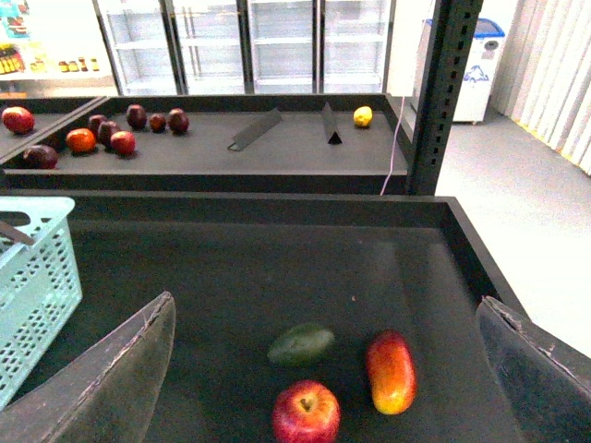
Distance of the apple near (305, 412) from the gripper fingertips? 36 cm in a straight line.
